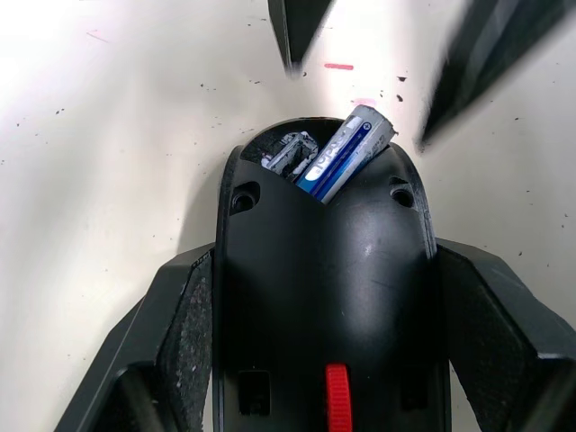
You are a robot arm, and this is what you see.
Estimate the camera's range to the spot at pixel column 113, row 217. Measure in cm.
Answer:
Approx. 11.7 cm.
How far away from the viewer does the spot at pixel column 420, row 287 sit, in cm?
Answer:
Approx. 8.4 cm.
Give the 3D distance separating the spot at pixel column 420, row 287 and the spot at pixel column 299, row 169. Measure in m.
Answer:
Approx. 0.043 m.
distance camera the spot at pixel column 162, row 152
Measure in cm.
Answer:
Approx. 12.7 cm.
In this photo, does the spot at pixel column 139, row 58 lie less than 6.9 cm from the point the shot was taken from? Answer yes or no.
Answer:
No.
